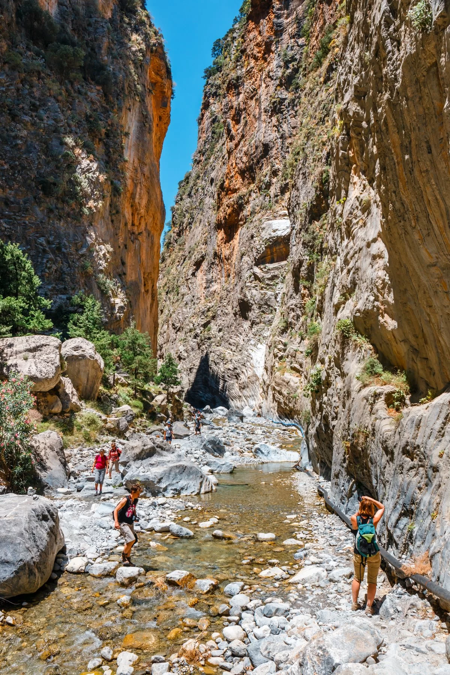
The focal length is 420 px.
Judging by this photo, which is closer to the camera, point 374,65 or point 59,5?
point 374,65

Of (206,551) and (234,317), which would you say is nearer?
(206,551)

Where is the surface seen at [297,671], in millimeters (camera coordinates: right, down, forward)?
(602, 2770, 3492)

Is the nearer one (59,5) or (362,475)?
(362,475)

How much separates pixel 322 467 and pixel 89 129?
25.2m

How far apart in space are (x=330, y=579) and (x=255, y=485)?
6747 millimetres

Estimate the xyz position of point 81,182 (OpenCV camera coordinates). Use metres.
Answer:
(-8.31, -8.98, 24.38)

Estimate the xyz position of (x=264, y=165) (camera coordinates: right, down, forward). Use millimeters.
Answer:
(3800, -16552, 40438)

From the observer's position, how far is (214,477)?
12.9m

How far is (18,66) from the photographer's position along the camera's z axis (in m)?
23.3

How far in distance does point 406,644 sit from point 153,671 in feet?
7.75

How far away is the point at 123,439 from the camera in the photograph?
17.0 m

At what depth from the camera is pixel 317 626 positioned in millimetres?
4508

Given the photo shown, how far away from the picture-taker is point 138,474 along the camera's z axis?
11.1m

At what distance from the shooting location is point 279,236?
35469 mm

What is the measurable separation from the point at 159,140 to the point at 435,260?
44149mm

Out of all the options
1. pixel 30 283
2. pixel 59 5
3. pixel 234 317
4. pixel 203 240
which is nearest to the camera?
pixel 30 283

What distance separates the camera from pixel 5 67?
22953 mm

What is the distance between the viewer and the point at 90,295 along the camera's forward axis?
2294cm

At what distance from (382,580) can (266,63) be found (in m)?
48.0

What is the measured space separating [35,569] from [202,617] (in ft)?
7.26

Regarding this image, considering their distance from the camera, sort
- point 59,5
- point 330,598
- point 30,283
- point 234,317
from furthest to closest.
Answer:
point 234,317
point 59,5
point 30,283
point 330,598

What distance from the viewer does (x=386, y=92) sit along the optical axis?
6.13m
